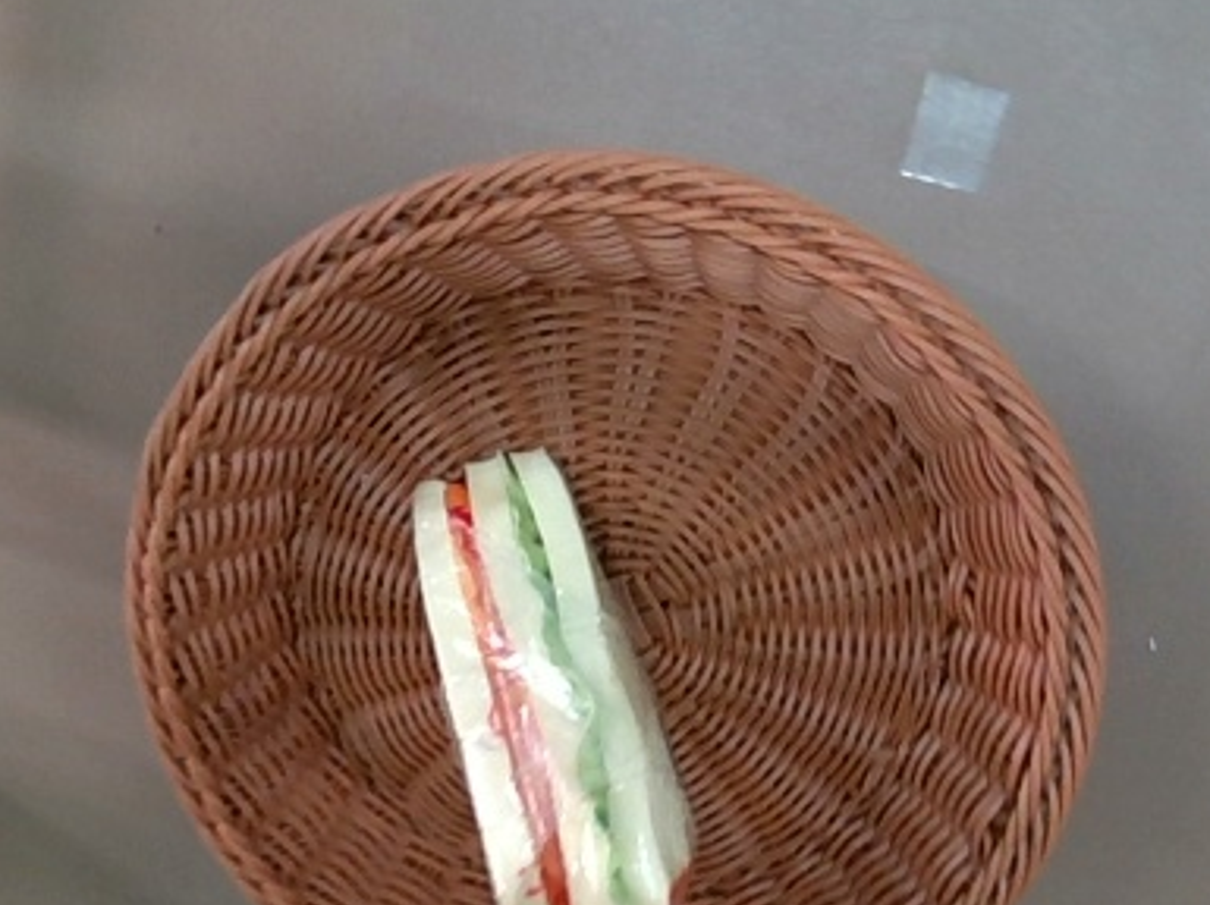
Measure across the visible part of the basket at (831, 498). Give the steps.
True size ≈ 29.3 cm
Edges: (174, 391), (1057, 832)
Size in the image = √((1057 - 174)² + (832 - 391)²) = 987 px
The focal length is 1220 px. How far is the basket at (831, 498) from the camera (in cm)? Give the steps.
Depth = focal length · true size / size in the image = 1220 · 29.3 / 987 = 36.2 cm
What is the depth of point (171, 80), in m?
0.386
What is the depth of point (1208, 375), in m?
0.375
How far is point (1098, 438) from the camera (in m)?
0.384
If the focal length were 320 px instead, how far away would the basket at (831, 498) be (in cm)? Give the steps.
Depth = focal length · true size / size in the image = 320 · 29.3 / 987 = 9.5 cm
